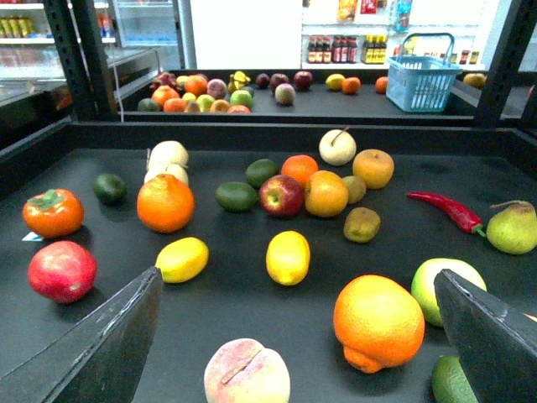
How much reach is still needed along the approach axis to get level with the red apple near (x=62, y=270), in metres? 0.25
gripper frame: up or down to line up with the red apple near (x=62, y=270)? down
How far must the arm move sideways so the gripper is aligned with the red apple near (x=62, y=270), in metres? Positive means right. -0.28
